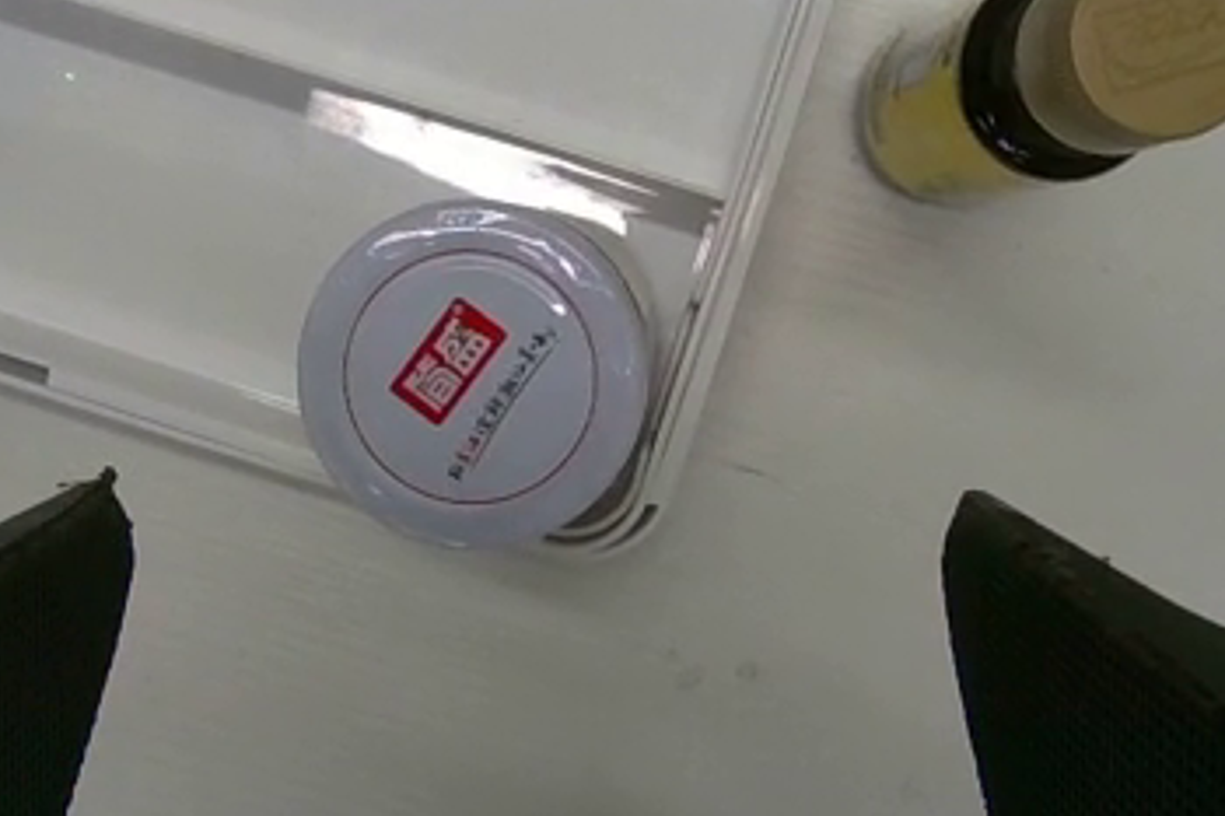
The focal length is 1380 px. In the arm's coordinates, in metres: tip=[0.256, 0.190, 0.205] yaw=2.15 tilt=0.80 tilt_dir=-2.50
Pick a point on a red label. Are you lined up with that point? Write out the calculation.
Red label: at (453, 355)
Where the gripper would land if it went straight down: (585, 418)
Error right in the image ~ -0.023 m
Error up in the image ~ 0.010 m
Image right, in the arm's axes = (cos(yaw), sin(yaw)) = (cos(2.15), sin(2.15)) = (-0.547, 0.837)
Image up, in the arm's axes = (-sin(yaw), cos(yaw)) = (-0.837, -0.547)
Move = error right * image right + error up * image up = -0.023 * (-0.547, 0.837) + 0.010 * (-0.837, -0.547) = (0.004, -0.025) m
Target = tip + move = (0.256, 0.190) + (0.004, -0.025) = (0.260, 0.165) m
Distance to move = sqrt(0.004**2 + (-0.025)**2) = 0.025 m
Lined up (within 0.02 m)? 0.025 >= 0.02, so no
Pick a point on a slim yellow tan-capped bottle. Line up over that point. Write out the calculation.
Slim yellow tan-capped bottle: at (1121, 50)
Where the gripper would land if it went straight down: (585, 418)
Error right in the image ~ 0.074 m
Error up in the image ~ 0.057 m
Image right, in the arm's axes = (cos(yaw), sin(yaw)) = (cos(2.15), sin(2.15)) = (-0.547, 0.837)
Image up, in the arm's axes = (-sin(yaw), cos(yaw)) = (-0.837, -0.547)
Move = error right * image right + error up * image up = 0.074 * (-0.547, 0.837) + 0.057 * (-0.837, -0.547) = (-0.088, 0.031) m
Target = tip + move = (0.256, 0.190) + (-0.088, 0.031) = (0.168, 0.221) m
Distance to move = sqrt((-0.088)**2 + 0.031**2) = 0.093 m
Lined up to begin with (within 0.02 m)? 0.093 >= 0.02, so no
